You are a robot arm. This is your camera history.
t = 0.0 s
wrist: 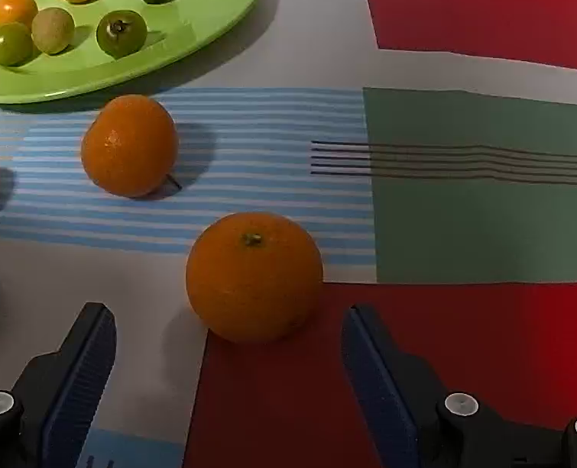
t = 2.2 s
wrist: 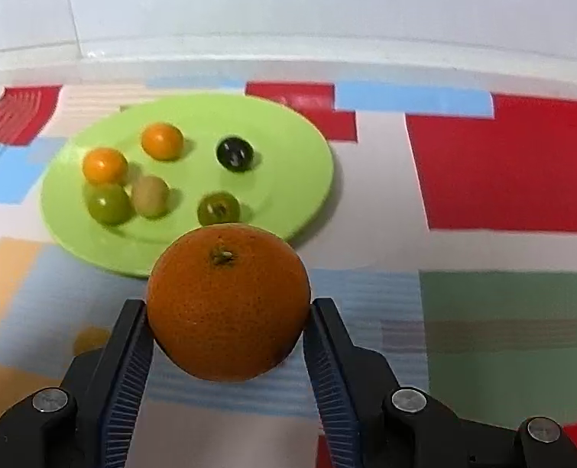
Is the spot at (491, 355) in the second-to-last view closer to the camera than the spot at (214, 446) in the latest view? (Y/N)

Y.

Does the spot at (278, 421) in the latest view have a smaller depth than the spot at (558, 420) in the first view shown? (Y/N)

N.

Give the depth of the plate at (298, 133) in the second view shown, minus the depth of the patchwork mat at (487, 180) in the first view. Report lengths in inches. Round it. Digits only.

7

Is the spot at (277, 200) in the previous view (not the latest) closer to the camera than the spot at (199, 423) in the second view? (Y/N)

Y.

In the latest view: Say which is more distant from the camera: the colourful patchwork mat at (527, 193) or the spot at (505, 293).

colourful patchwork mat at (527, 193)

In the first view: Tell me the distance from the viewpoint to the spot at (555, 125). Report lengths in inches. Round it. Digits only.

8

